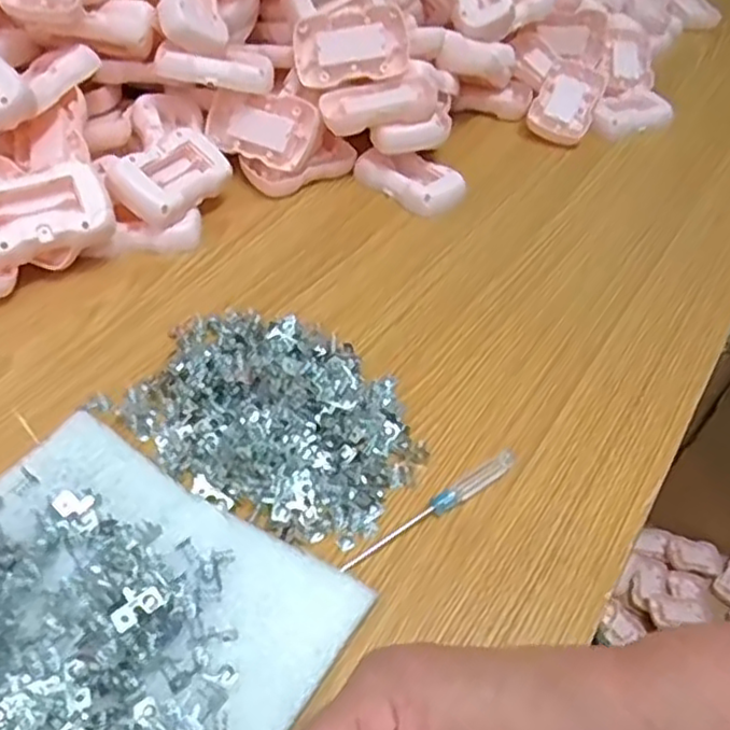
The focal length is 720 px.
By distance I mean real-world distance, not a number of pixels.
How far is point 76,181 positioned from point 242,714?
33.7 cm

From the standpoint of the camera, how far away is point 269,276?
0.495 metres

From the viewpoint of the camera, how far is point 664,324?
489 millimetres

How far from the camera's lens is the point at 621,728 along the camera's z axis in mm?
207

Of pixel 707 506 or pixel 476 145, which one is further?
pixel 707 506

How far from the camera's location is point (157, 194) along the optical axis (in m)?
0.484

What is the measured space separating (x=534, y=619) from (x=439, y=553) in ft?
0.172

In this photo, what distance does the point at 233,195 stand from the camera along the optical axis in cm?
55.9

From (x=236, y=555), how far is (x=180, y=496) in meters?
0.044

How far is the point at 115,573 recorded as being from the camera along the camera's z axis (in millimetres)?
314

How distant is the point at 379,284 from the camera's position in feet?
1.628

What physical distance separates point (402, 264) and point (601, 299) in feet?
0.469

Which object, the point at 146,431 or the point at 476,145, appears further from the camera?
the point at 476,145

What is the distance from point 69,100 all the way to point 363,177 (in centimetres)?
22.5

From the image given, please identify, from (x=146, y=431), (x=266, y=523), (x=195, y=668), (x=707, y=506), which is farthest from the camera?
(x=707, y=506)

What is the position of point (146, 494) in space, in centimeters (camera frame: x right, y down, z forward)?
(-10.6, 6.3, 35.1)

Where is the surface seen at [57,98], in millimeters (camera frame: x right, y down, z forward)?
(-215, -186, 502)

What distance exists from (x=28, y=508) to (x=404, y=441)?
18.9 centimetres

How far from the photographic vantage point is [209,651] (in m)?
0.298

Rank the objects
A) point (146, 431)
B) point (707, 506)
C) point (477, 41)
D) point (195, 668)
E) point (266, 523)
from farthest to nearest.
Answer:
1. point (707, 506)
2. point (477, 41)
3. point (146, 431)
4. point (266, 523)
5. point (195, 668)

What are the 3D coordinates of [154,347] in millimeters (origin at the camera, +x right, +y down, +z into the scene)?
(-127, -11, 435)

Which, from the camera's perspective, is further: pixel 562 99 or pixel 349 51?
pixel 562 99

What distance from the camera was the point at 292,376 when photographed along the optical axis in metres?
0.395
